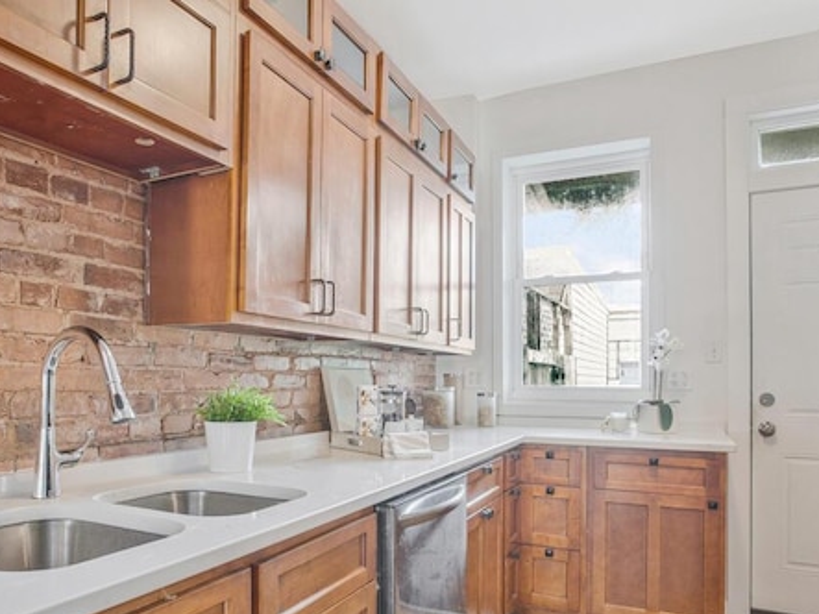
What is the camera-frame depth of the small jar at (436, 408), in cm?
347.7
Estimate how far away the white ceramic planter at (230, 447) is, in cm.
185.4
